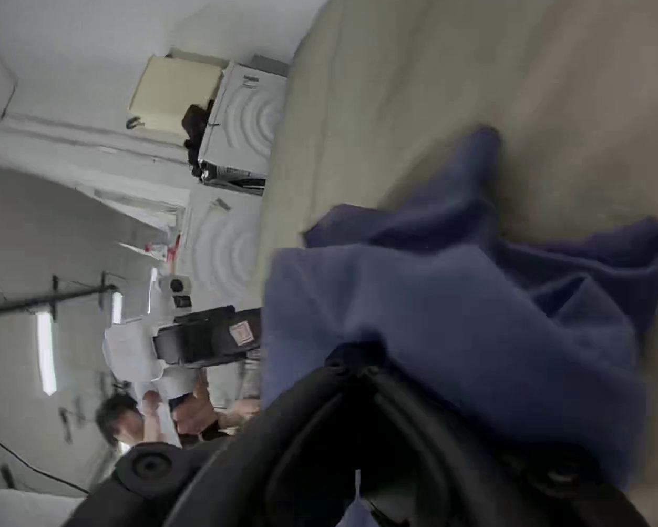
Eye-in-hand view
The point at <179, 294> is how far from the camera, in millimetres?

300 millimetres, roughly.

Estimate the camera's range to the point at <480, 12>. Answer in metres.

Looks like 0.100 metres.

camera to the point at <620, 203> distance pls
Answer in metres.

It's 0.052 metres away.

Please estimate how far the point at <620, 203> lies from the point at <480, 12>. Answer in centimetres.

About 12.3 centimetres, straight-line.

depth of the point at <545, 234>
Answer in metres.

About 0.079 metres.

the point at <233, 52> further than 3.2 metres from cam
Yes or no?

No.

